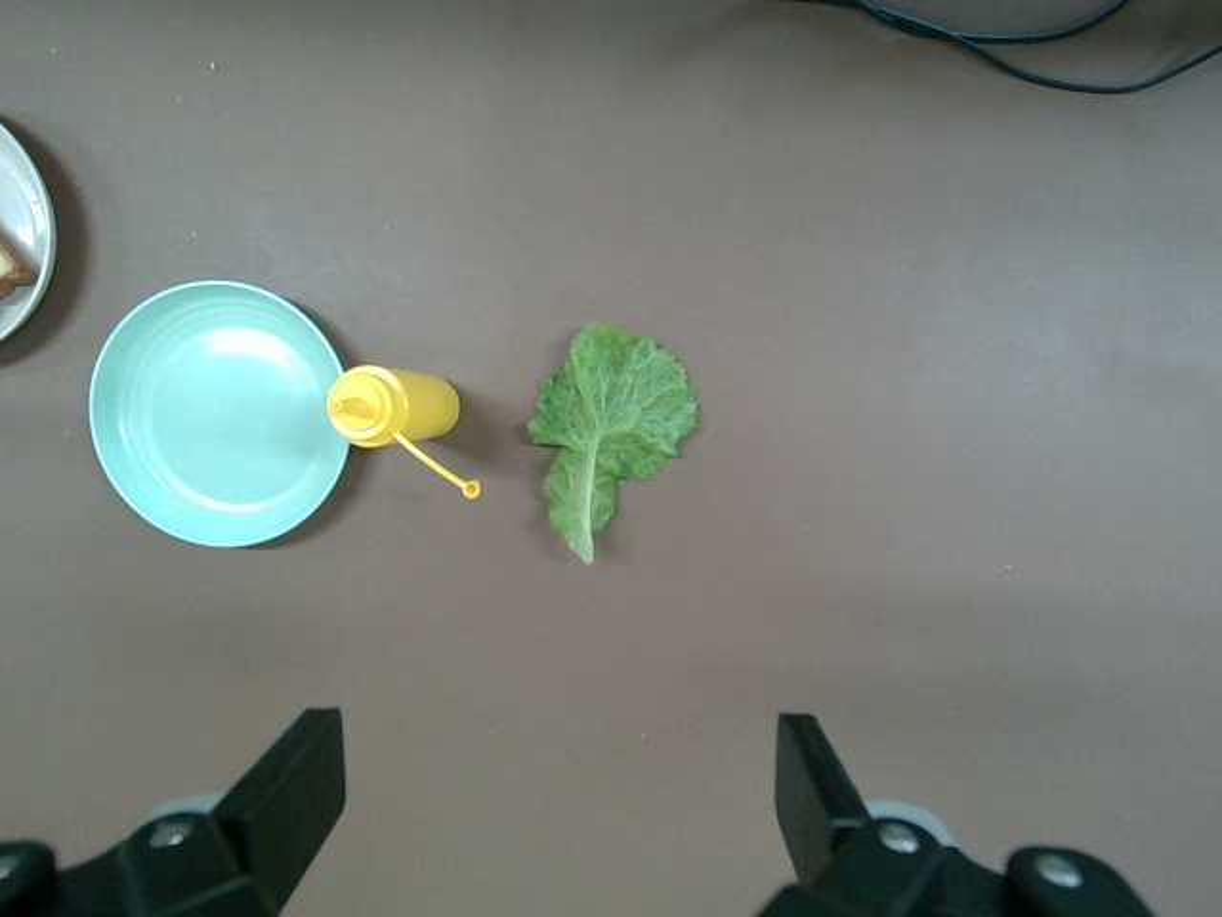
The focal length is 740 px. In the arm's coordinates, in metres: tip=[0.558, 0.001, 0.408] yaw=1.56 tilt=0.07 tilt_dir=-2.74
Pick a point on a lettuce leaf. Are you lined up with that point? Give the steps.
Lettuce leaf: at (617, 409)
Where the gripper would land: (610, 511)
Offset right in the picture ≈ 0.005 m
Offset up in the picture ≈ 0.077 m
Picture right, in the arm's axes = (cos(yaw), sin(yaw)) = (cos(1.56), sin(1.56)) = (0.011, 1.000)
Picture up, in the arm's axes = (-sin(yaw), cos(yaw)) = (-1.000, 0.011)
Move = offset right × picture right + offset up × picture up = 0.005 × (0.011, 1.000) + 0.077 × (-1.000, 0.011) = (-0.077, 0.006) m
Goal = tip + move = (0.558, 0.001) + (-0.077, 0.006) = (0.481, 0.007) m
Length of the move = √((-0.077)² + 0.006²) = 0.077 m
Lined up (within 0.02 m)? 0.077 ≥ 0.02, so no
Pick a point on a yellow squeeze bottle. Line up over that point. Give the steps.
Yellow squeeze bottle: at (379, 405)
Where the gripper would land: (610, 511)
Offset right in the picture ≈ -0.128 m
Offset up in the picture ≈ 0.079 m
Picture right, in the arm's axes = (cos(yaw), sin(yaw)) = (cos(1.56), sin(1.56)) = (0.011, 1.000)
Picture up, in the arm's axes = (-sin(yaw), cos(yaw)) = (-1.000, 0.011)
Move = offset right × picture right + offset up × picture up = -0.128 × (0.011, 1.000) + 0.079 × (-1.000, 0.011) = (-0.080, -0.127) m
Goal = tip + move = (0.558, 0.001) + (-0.080, -0.127) = (0.478, -0.126) m
Length of the move = √((-0.080)² + (-0.127)²) = 0.150 m
Already lined up (within 0.02 m)? 0.150 ≥ 0.02, so no
